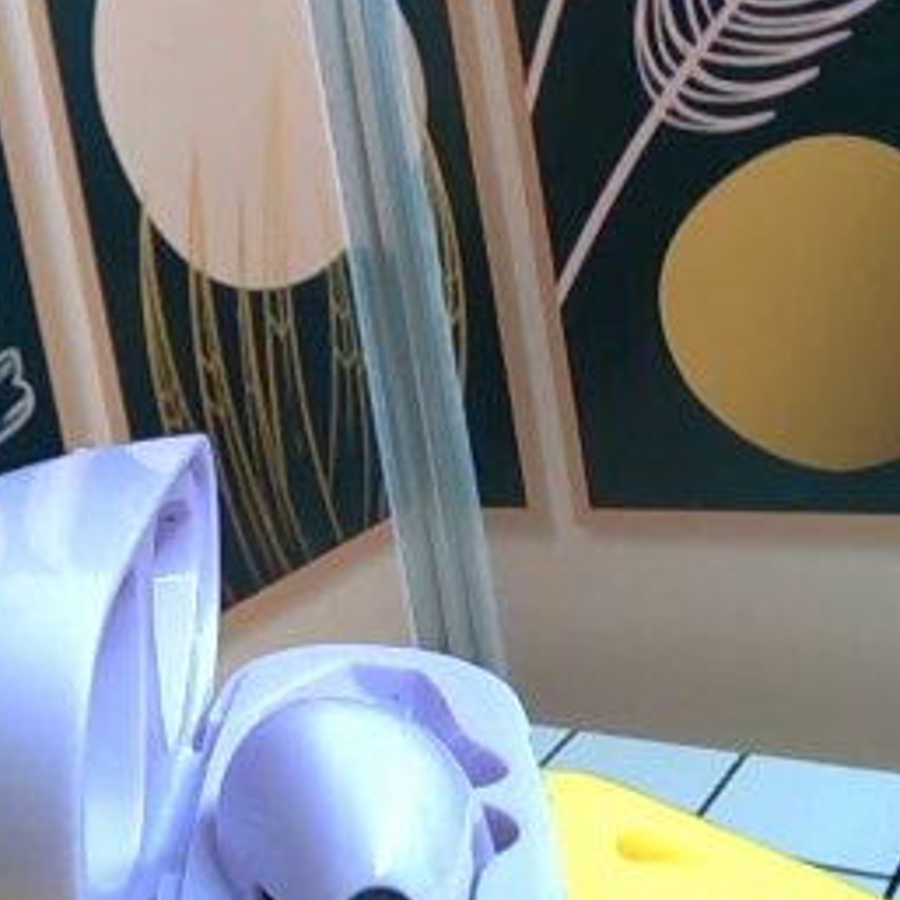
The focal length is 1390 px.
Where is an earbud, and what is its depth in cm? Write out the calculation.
Position in the image: (348, 821)
Endpoints: (218, 801), (474, 887)
Size in the image = √((474 − 218)² + (887 − 801)²) = 270 px
Actual size ≈ 1.3 cm
Distance = focal length × actual size / size in the image = 1390 × 1.3 / 270 = 6.7 cm
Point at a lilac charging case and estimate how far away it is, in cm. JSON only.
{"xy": [36, 733], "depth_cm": 6.0}
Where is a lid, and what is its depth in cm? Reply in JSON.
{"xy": [29, 653], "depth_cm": 6.2}
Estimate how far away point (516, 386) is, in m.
0.855
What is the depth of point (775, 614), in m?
0.785
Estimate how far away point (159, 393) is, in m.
0.723
